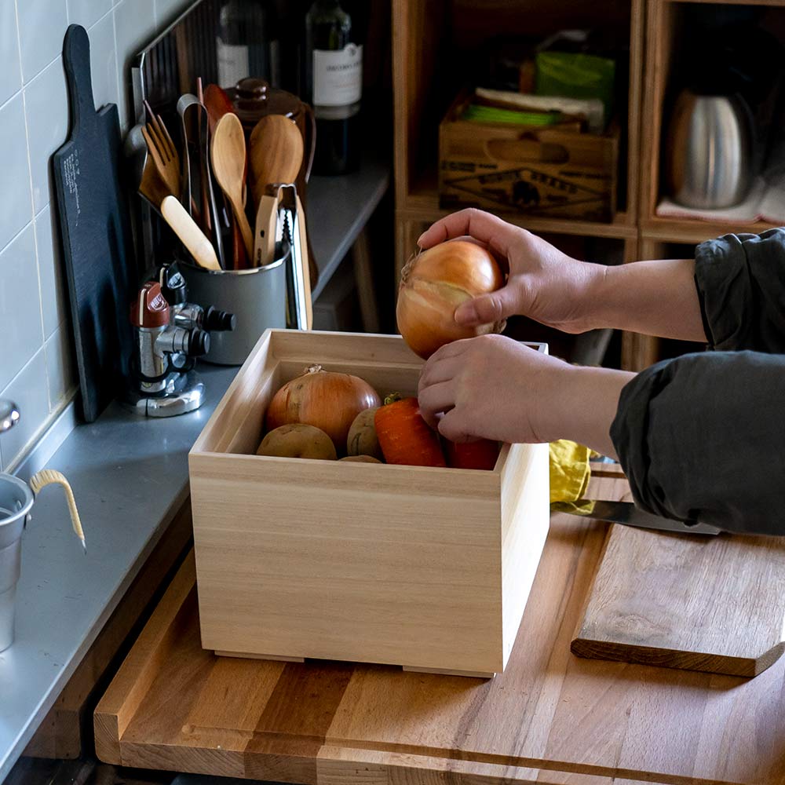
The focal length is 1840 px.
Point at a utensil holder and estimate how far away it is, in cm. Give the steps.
Location: (242, 302)
Opposite edges: (204, 359), (287, 247)
Size in the image = √((287 − 204)² + (359 − 247)²) = 139 px
Real size ≈ 14.0 cm
Distance from the camera = focal length × real size / size in the image = 1840 × 14.0 / 139 = 185.3 cm
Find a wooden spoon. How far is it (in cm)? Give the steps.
Location: (213, 117)
Opposite edges: (215, 85), (243, 268)
Size in the image = √((243 − 215)² + (268 − 85)²) = 185 px
Real size ≈ 18.7 cm
Distance from the camera = focal length × real size / size in the image = 1840 × 18.7 / 185 = 186.0 cm
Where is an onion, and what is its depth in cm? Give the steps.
Location: (444, 293)
Opposite edges: (408, 343), (479, 246)
Size in the image = √((479 − 408)² + (343 − 246)²) = 120 px
Real size ≈ 9.8 cm
Distance from the camera = focal length × real size / size in the image = 1840 × 9.8 / 120 = 150.3 cm
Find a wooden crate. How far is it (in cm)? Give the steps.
Location: (359, 531)
Opposite edges: (189, 459), (525, 604)
Size in the image = √((525 − 189)² + (604 − 459)²) = 366 px
Real size ≈ 28.9 cm
Distance from the camera = focal length × real size / size in the image = 1840 × 28.9 / 366 = 145.3 cm
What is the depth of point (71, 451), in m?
1.716
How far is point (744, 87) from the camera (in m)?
2.372
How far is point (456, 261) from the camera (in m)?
1.488
